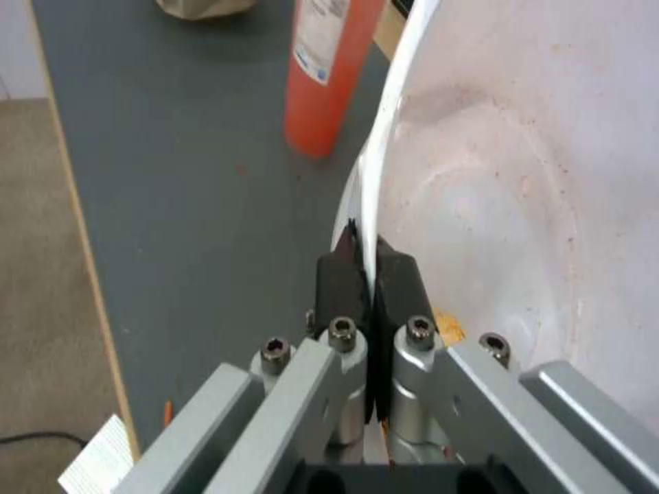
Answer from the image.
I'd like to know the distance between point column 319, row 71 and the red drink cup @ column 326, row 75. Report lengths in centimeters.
approx 0.6 cm
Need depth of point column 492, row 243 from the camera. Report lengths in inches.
Looks like 7.8 in.
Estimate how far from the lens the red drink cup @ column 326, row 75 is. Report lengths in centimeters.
Maybe 28.1 cm.
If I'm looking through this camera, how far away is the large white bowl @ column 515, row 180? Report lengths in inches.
7.6 in or so.
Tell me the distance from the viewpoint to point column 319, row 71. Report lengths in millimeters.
Close to 280 mm.
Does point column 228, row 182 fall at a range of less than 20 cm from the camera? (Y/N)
N
